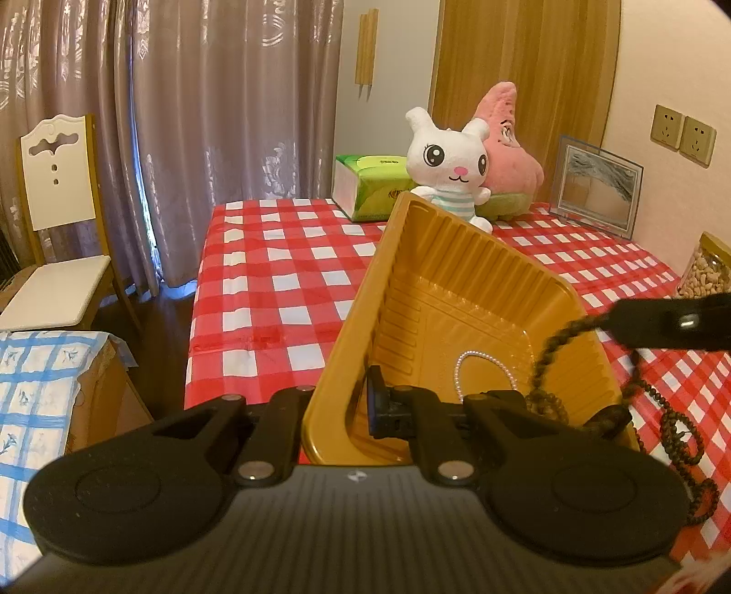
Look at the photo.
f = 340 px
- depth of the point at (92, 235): 1.166 meters
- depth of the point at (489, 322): 0.316 meters
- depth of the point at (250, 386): 0.242 meters
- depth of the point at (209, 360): 0.257 meters
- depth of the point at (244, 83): 1.106 meters
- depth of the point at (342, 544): 0.042 meters
